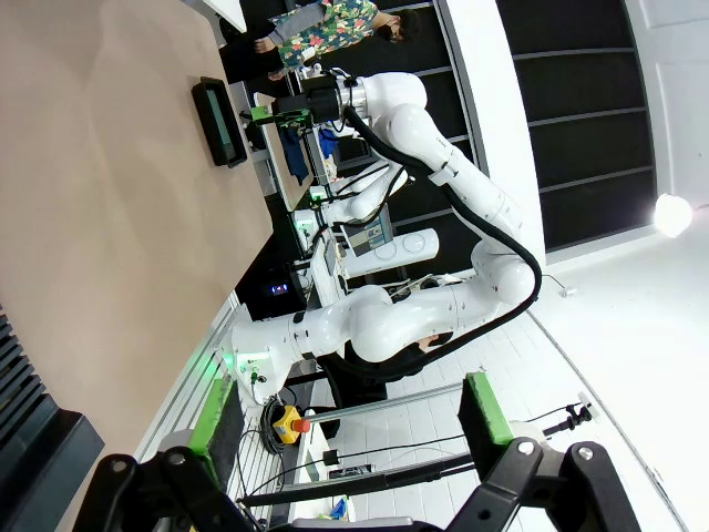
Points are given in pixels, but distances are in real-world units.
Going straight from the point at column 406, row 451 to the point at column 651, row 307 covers 2.96 m.
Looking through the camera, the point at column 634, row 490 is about 1.85 m away.
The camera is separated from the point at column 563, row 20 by 3.85 m.
